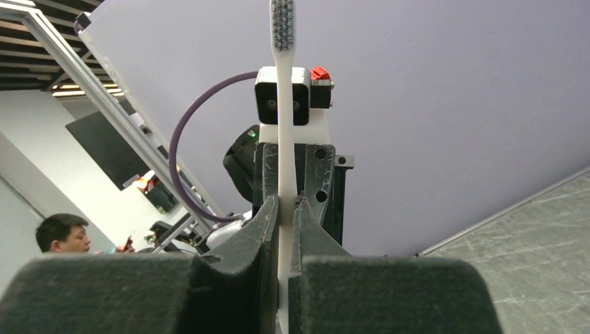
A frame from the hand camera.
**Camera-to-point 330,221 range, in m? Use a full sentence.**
Relative to the camera, point 330,221 sits at a depth of 0.2 m.

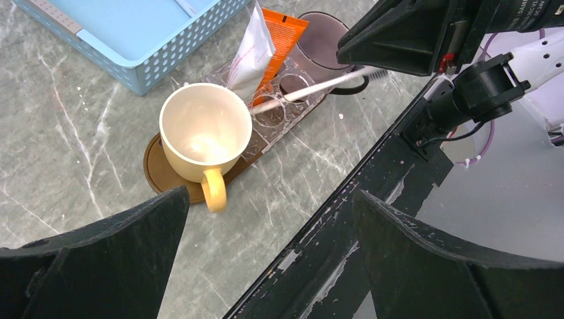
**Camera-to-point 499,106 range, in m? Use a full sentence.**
Relative to the camera, point 499,106 sits at a depth of 0.4 m.

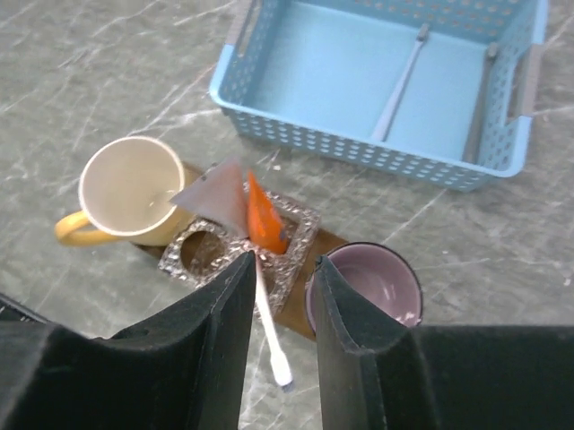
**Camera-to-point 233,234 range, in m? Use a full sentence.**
Relative to the camera, point 233,234 sits at a depth of 0.3 m.

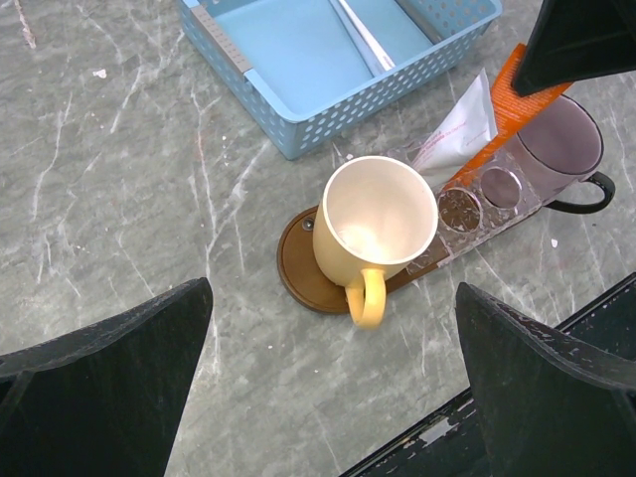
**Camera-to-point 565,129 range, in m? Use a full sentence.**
Relative to the camera, point 565,129 sits at a depth of 0.4 m.

